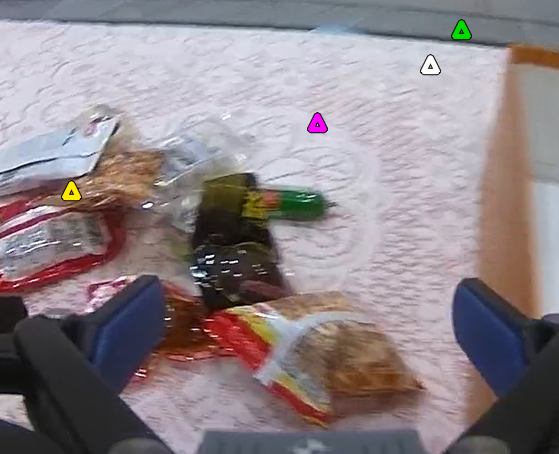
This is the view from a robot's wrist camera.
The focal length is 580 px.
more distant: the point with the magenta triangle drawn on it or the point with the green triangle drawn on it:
point with the green triangle drawn on it
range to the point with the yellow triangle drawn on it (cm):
39.2
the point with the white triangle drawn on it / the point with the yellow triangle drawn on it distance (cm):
39.4
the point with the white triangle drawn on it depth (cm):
58.8
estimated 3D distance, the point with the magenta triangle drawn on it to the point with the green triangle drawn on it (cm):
130.8
